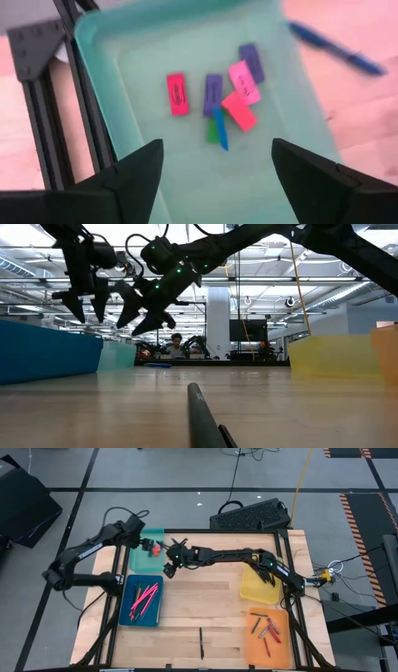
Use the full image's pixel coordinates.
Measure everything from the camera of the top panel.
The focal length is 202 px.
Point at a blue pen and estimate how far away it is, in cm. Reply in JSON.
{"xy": [336, 48], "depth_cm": 25.0}
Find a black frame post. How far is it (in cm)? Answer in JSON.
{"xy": [80, 106], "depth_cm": 22.4}
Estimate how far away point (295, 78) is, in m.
0.247
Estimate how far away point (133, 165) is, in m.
0.073
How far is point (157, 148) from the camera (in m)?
0.093
